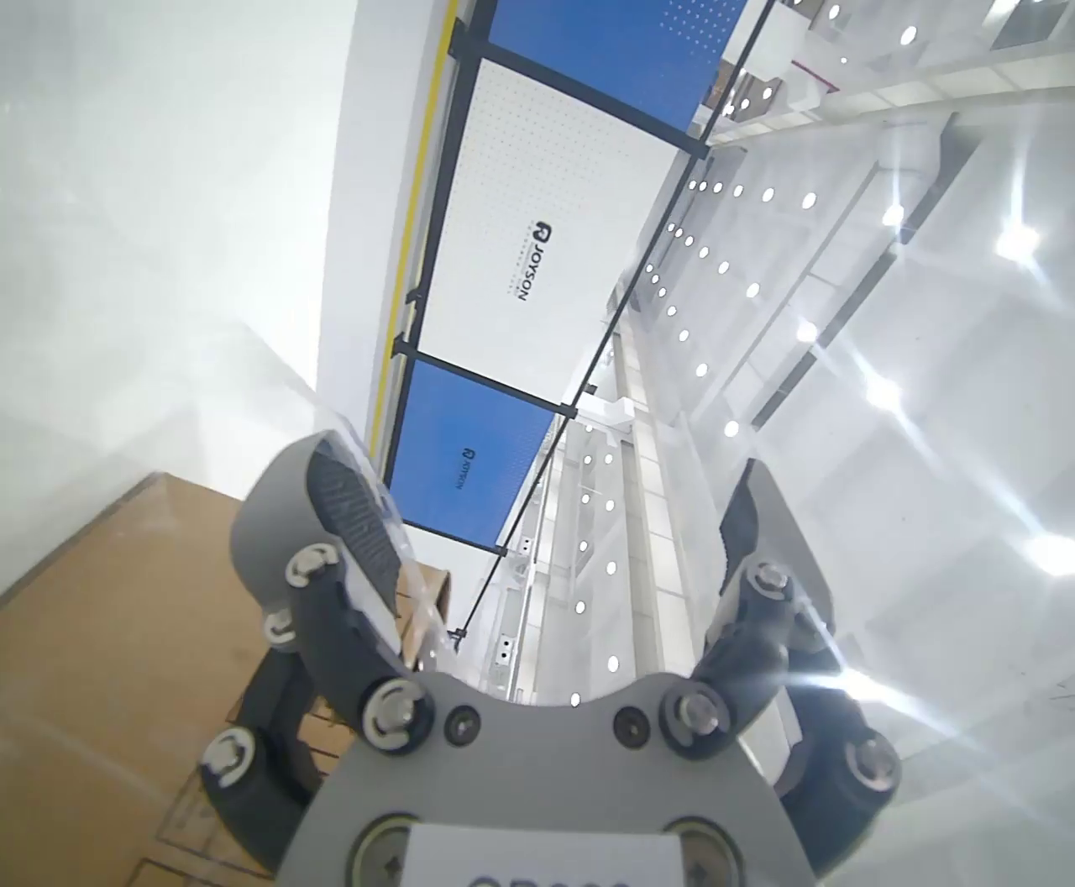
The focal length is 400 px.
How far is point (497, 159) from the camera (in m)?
1.835
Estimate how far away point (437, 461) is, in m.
2.912
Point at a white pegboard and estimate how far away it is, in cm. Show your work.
Position in the image: (539, 155)
Edges: (473, 370), (581, 102)
Size in the image = √((581 − 473)² + (370 − 102)²) = 289 px
True size ≈ 142.3 cm
Distance from the camera = focal length × true size ÷ size in the image = 400 × 142.3 ÷ 289 = 197.0 cm
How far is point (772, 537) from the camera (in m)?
0.094
